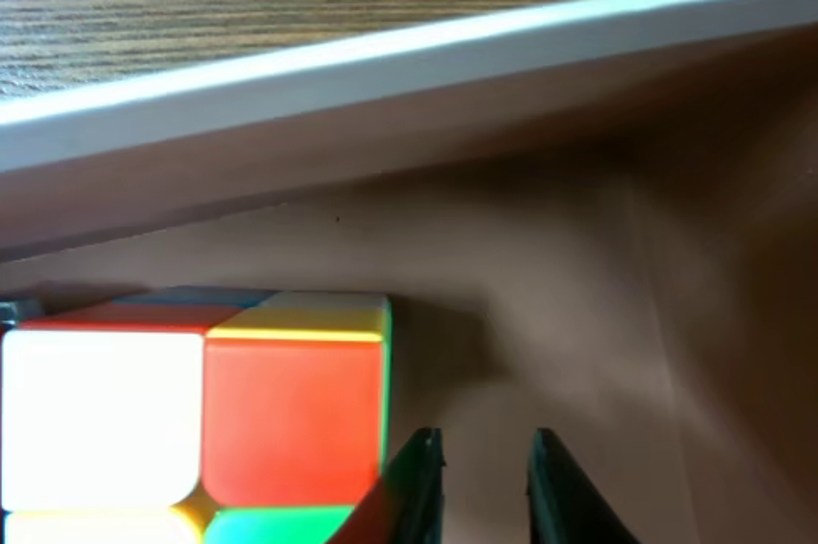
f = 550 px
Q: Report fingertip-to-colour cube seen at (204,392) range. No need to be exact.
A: 5 cm
